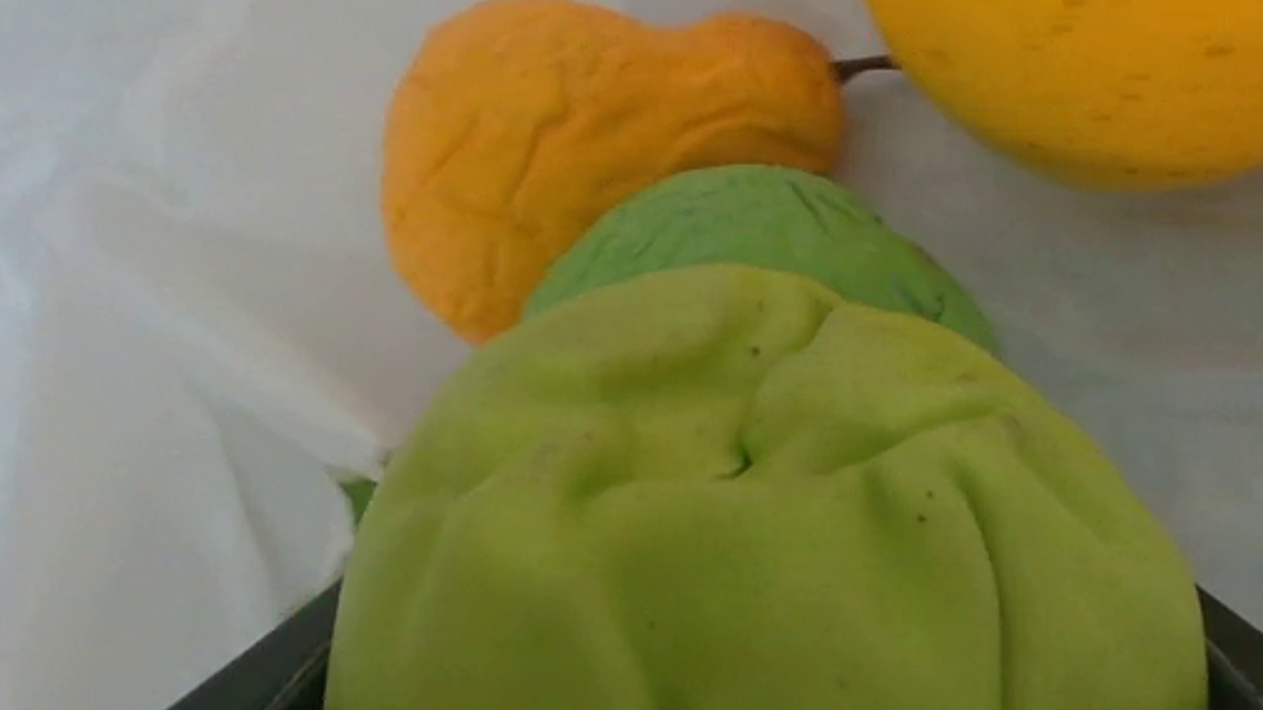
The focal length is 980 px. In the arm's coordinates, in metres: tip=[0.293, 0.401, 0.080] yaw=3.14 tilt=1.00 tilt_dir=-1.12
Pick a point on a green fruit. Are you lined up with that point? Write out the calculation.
Green fruit: pixel (758, 594)
Spot straight below the gripper: (762, 589)
Error right in the image ≈ 0.019 m
Error up in the image ≈ -0.002 m
Image right, in the arm's axes = (cos(yaw), sin(yaw)) = (cos(3.14), sin(3.14)) = (-1.000, 0.002)
Image up, in the arm's axes = (-sin(yaw), cos(yaw)) = (-0.002, -1.000)
Move = error right × image right + error up × image up = 0.019 × (-1.000, 0.002) + (-0.002) × (-0.002, -1.000) = (-0.019, 0.002) m
New position = tip + move = (0.293, 0.401) + (-0.019, 0.002) = (0.274, 0.403) m
Length of the move = √((-0.019)² + 0.002²) = 0.019 m
Lined up (within 0.02 m)? 0.019 < 0.02, so yes
